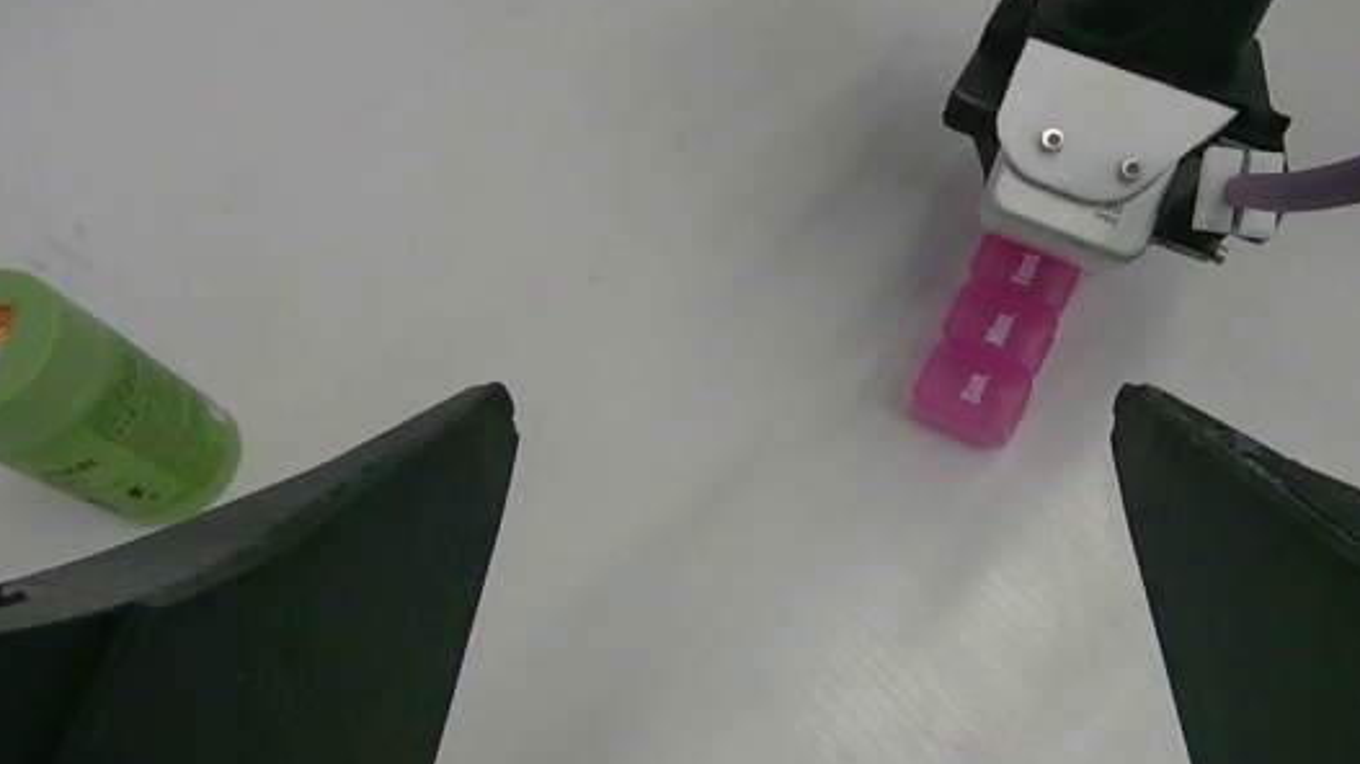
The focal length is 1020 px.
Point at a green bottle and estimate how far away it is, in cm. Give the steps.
Position in the image: (96, 419)
Edge pixels: (41, 479), (131, 344)
Apparent size = √((131 - 41)² + (479 - 344)²) = 162 px
Real size ≈ 4.7 cm
Distance from the camera = focal length · real size / apparent size = 1020 · 4.7 / 162 = 29.6 cm
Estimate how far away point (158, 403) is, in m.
0.328
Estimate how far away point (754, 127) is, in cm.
44.9
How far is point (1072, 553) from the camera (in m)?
0.362
